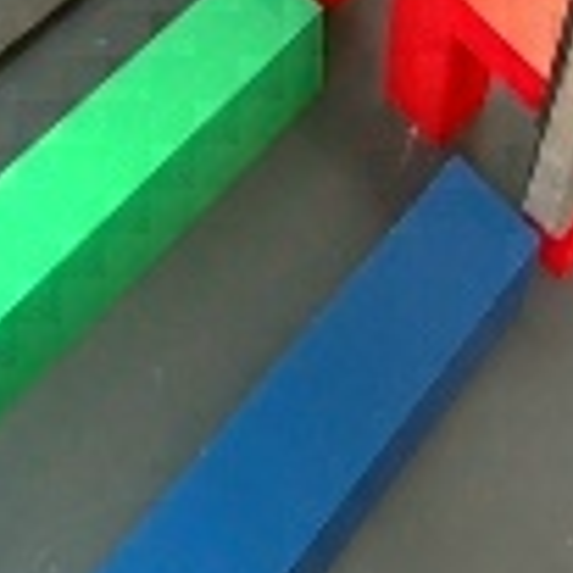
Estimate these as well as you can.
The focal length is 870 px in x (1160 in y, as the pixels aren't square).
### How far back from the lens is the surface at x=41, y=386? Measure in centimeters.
31.2 cm

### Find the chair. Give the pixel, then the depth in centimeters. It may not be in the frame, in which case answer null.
null

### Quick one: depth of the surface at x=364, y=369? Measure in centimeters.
27.1 cm

